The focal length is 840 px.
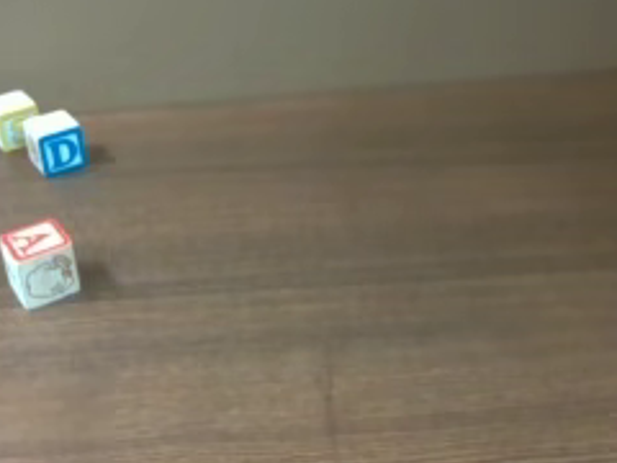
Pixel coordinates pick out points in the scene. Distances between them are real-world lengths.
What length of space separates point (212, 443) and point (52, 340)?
10.6cm

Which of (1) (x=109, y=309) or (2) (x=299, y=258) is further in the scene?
(2) (x=299, y=258)

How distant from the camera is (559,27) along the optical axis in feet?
2.089

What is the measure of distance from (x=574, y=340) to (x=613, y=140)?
8.62 inches

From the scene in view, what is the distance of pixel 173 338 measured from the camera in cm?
40.3

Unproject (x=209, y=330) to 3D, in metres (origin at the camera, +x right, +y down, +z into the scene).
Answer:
(-0.049, 0.048, 0.408)

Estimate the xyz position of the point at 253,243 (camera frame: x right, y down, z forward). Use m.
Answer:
(-0.032, 0.006, 0.470)

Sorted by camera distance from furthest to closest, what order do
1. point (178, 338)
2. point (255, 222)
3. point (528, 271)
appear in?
point (255, 222)
point (528, 271)
point (178, 338)

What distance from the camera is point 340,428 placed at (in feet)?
1.161

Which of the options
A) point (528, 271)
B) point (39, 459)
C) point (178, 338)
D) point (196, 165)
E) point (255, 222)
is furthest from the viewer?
point (196, 165)

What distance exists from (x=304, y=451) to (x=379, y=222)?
0.577ft

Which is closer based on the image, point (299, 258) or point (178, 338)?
point (178, 338)

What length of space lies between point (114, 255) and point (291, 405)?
153mm

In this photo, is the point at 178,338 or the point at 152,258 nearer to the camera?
the point at 178,338

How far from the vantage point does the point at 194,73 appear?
0.618 meters

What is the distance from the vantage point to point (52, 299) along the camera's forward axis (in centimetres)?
42.8

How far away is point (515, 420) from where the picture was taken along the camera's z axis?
35.5 centimetres

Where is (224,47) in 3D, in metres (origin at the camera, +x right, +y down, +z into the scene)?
(-0.063, -0.137, 0.611)

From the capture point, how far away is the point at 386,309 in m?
0.419

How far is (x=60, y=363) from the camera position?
38.8cm

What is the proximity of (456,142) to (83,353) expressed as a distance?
0.294 meters

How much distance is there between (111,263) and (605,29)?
42.1 cm

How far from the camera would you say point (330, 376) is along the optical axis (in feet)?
1.244
